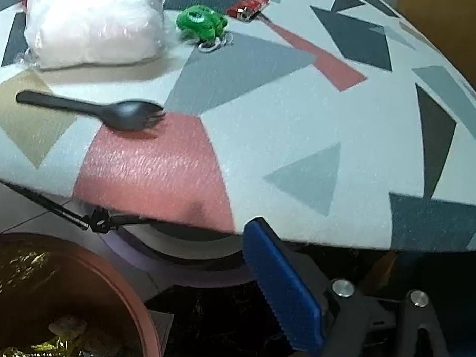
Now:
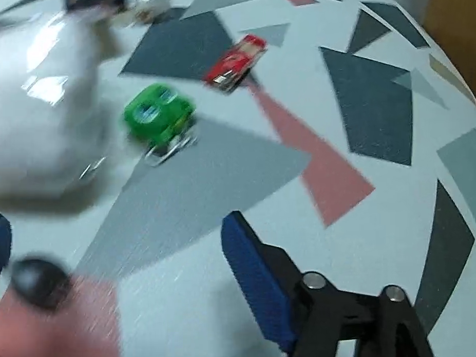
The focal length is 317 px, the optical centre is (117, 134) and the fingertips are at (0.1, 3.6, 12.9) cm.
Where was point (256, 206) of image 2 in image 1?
[286, 77]
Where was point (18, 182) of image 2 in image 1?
[106, 51]
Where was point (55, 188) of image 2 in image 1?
[138, 55]
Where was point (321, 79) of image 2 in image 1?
[314, 22]
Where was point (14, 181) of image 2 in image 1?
[102, 50]
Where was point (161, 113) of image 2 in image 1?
[206, 18]
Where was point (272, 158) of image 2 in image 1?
[289, 55]
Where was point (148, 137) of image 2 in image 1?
[197, 34]
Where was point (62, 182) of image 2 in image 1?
[146, 45]
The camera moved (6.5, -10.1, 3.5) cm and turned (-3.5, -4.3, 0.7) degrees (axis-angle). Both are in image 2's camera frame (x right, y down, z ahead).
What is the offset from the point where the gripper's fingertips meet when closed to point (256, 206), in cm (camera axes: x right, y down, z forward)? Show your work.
In image 1: (286, 77)
Lens distortion: too large to triangulate
Estimated depth ≈ 16.8 cm
Right of the camera ≈ 8.1 cm
Down from the camera ≈ 4.2 cm
Offset = (right, down, depth) - fingertips = (8.1, 4.2, 16.8) - (0.1, 3.6, 12.9) = (8.0, 0.6, 3.9) cm
Between the fingers? no
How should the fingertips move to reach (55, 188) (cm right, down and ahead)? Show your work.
In image 1: (138, 55)
Lens distortion: small
Corrected for the turn = (138, 55) rotated by (3.5, 4.3, -0.7) degrees = (162, 33)
Disparity in y = 33 - 188 = -155 px
Pixels from centre = 33 - 134 = -101 px
Depth = (focal length * move down - pixels from centre * move ahead) / disparity = (317 * (-10.1) - (-101) * 3.5) / (-155) = (-3201.7 - (-353.5)) / (-155) = -2848.2 / (-155) = 18.4 cm
Right of the camera = (x - centre x) * depth / focal length = (55 - 117) * 18.4 / 317 = -3.6 cm
Down from the camera = (y - centre y) * depth / focal length = (188 - 134) * 18.4 / 317 = 3.1 cm
Offset = (right, down, depth) - fingertips = (-3.6, 3.1, 18.4) - (0.1, 3.6, 12.9) = (-3.7, -0.5, 5.5) cm
Between the fingers? no
